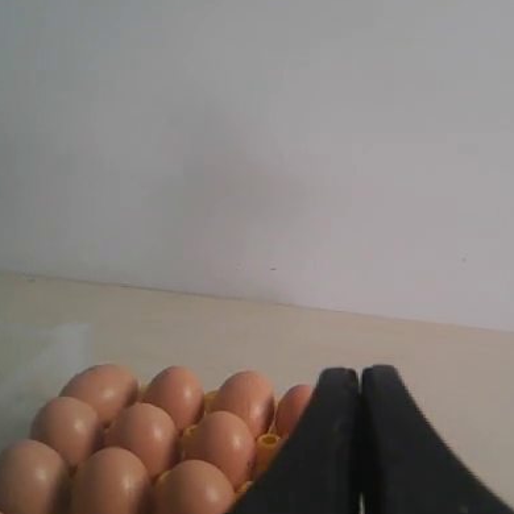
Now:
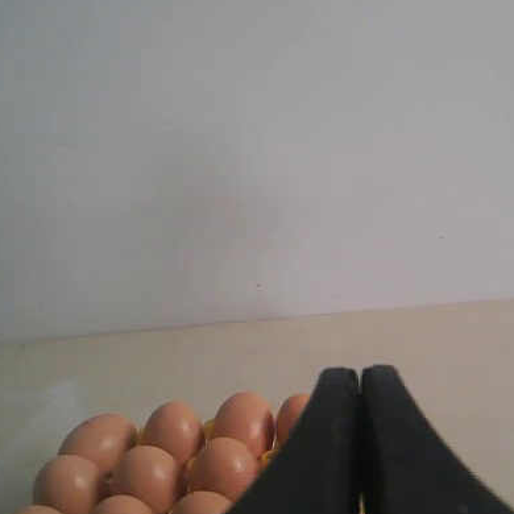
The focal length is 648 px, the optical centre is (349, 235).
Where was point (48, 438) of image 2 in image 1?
[51, 377]
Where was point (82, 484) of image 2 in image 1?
[80, 429]
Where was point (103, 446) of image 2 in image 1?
[105, 395]
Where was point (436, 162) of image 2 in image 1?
[475, 183]
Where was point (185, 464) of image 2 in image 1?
[183, 430]
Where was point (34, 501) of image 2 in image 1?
[32, 437]
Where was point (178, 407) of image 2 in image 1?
[183, 373]
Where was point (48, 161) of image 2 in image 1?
[96, 106]
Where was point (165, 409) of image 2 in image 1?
[170, 372]
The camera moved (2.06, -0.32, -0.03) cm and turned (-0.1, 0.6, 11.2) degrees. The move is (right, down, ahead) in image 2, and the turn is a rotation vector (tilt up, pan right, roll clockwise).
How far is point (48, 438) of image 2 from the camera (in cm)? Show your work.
Same point in image 1: (51, 377)
Lens distortion: small
Without the rotation = (51, 377) rotated by (0.1, -0.6, -11.2) degrees = (76, 433)
Parallax in x = 76 - 48 = 28 px
Pixels from centre = 76 - 349 = -273 px
Depth = (focal length * move right - pixels from centre * move ahead) / parallax = (648 * 2.06 - (-273) * (-0.03)) / 28 = (1334.88 - 8.19) / 28 = 1326.69 / 28 = 47.4 cm
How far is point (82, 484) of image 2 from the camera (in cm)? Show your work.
Same point in image 1: (80, 429)
Lens distortion: small
Without the rotation = (80, 429) rotated by (0.1, -0.6, -11.2) degrees = (115, 478)
Parallax in x = 115 - 82 = 33 px
Pixels from centre = 115 - 349 = -234 px
Depth = (focal length * move right - pixels from centre * move ahead) / parallax = (648 * 2.06 - (-234) * (-0.03)) / 33 = (1334.88 - 7.02) / 33 = 1327.86 / 33 = 40.2 cm
